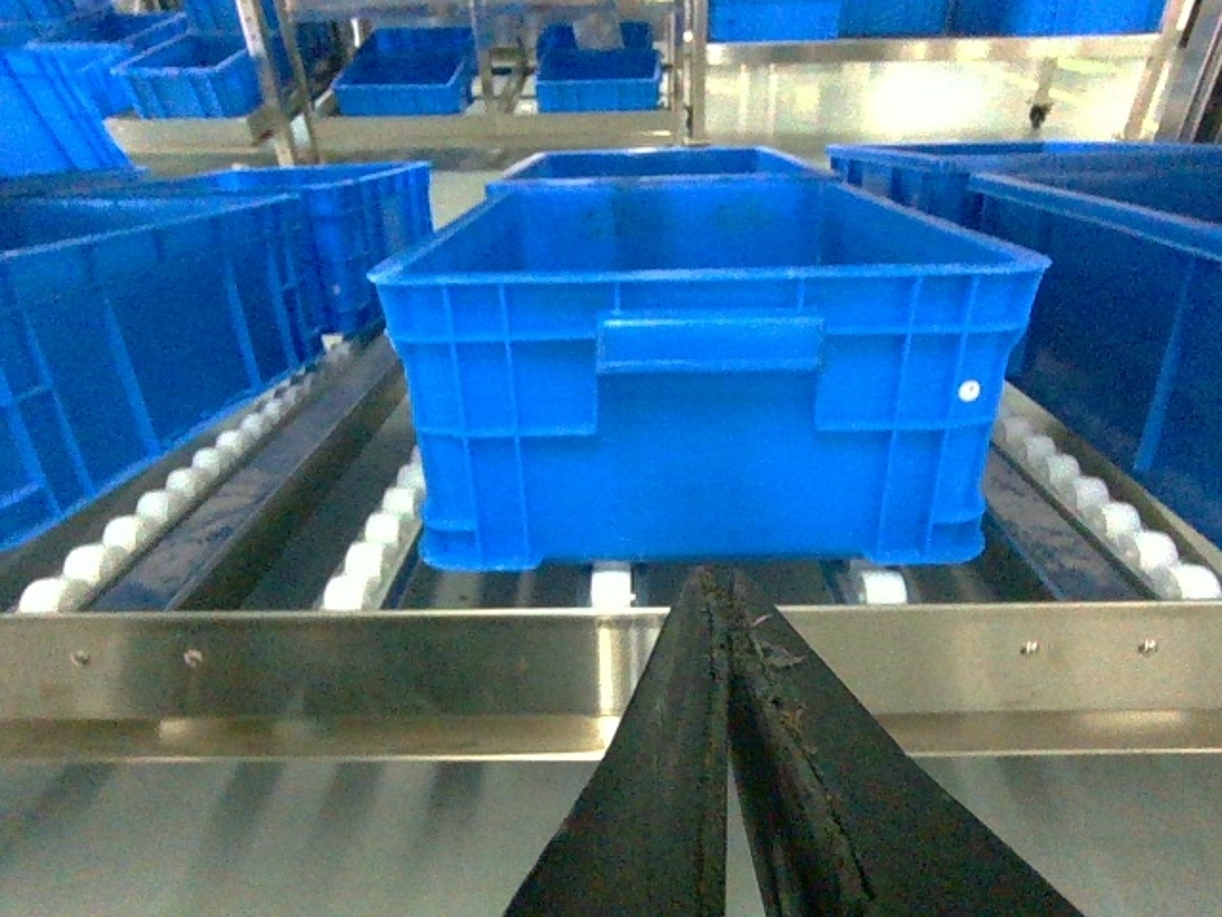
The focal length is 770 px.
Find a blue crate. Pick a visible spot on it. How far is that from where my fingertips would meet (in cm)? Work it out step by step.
Where the fingertips would meet: pixel (692, 647), depth ≈ 10.1 cm
Blue crate: pixel (646, 363), depth ≈ 35.1 cm
Ahead = object depth - fingertip depth = 35.1 - 10.1 = 25.0 cm
Right of the fingertips ≈ 0.1 cm
Down from the fingertips ≈ -7.3 cm
Straight-line distance = √(ahead² + right² + down²) = √(25.0² + 0.1² + (-7.3)²) = 26.0 cm
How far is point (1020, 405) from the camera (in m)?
0.68
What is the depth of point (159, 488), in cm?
61.8
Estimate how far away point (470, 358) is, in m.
0.37
